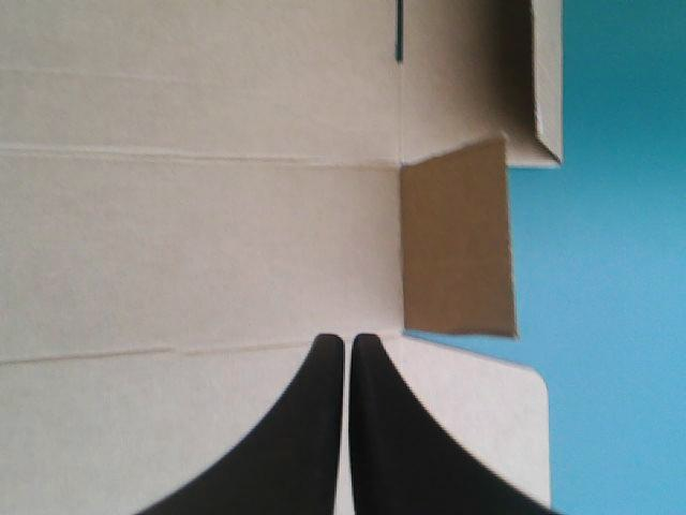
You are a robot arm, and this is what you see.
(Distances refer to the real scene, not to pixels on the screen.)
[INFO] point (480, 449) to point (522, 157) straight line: 18.5 cm.
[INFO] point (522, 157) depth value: 34.4 cm.
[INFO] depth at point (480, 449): 32.6 cm.
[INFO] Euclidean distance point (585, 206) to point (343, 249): 17.2 cm.
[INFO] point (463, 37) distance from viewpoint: 33.7 cm.
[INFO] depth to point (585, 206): 35.5 cm.
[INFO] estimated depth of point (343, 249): 30.2 cm.
